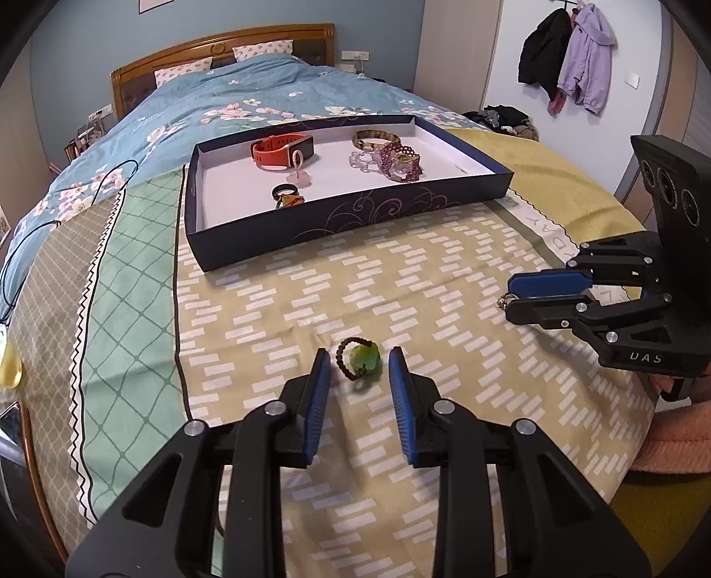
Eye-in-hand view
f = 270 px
* **the bed cover located at [276, 311] to the dark tray located at [356, 214] dist:** 89 mm
* **camera depth of the green stone located at [360, 363]:** 125 mm
* **distance camera to the bed cover located at [276, 311]:** 148 mm
* **true distance the red watch located at [282, 150] to the spot at pixel [321, 440]:** 247 mm
* **the spot at pixel [545, 293] z distance from camera:** 151 mm
